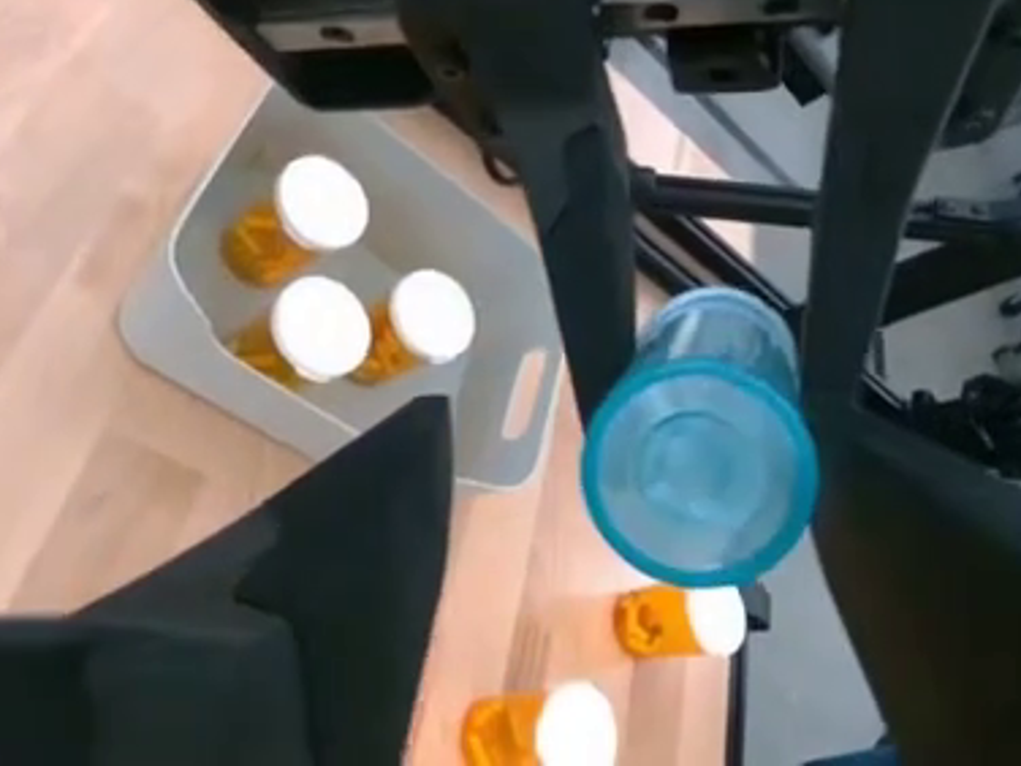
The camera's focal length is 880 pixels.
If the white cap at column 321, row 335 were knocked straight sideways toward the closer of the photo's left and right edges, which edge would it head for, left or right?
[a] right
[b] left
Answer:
b
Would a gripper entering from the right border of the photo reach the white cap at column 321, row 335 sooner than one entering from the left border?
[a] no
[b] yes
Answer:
a
